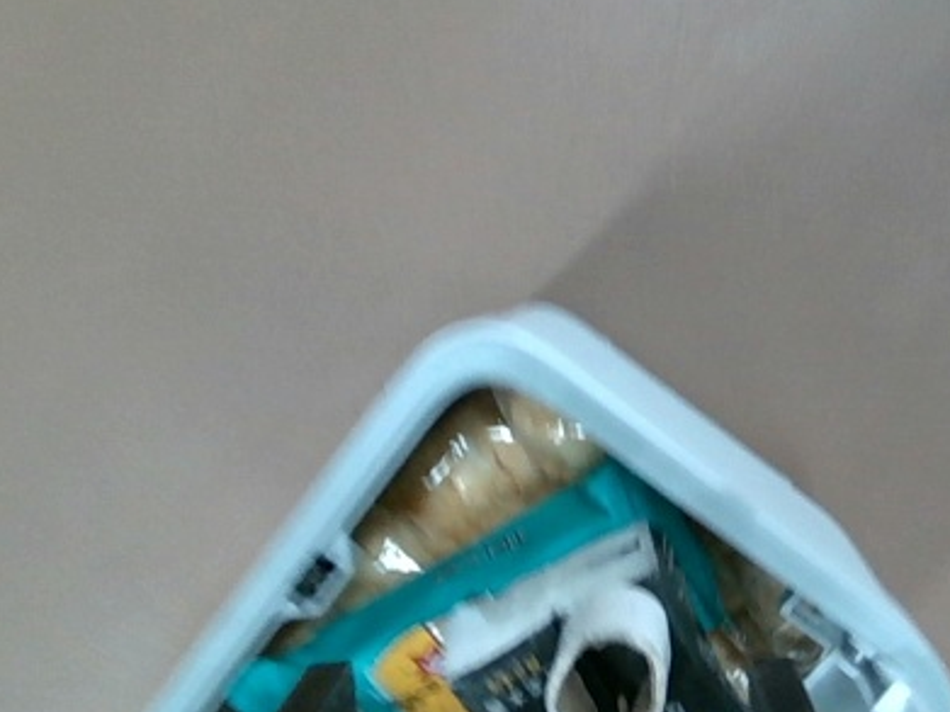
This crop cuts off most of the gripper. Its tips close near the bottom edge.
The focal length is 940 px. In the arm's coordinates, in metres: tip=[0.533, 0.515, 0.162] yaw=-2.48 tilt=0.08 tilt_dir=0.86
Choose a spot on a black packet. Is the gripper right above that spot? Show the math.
Black packet: at (513, 698)
Going straight down, the gripper lands at: (571, 621)
Offset right in the image ≈ -0.011 m
Offset up in the image ≈ -0.016 m
Image right, in the arm's axes = (cos(yaw), sin(yaw)) = (cos(-2.48), sin(-2.48)) = (-0.789, -0.614)
Image up, in the arm's axes = (-sin(yaw), cos(yaw)) = (0.614, -0.789)
Move = offset right · image right + offset up · image up = -0.011 · (-0.789, -0.614) + (-0.016) · (0.614, -0.789) = (-0.001, 0.019) m
Goal = tip + move = (0.533, 0.515) + (-0.001, 0.019) = (0.532, 0.534) m
Length of the move = √((-0.001)² + 0.019²) = 0.019 m
Lined up (within 0.02 m)? 0.019 < 0.02, so yes
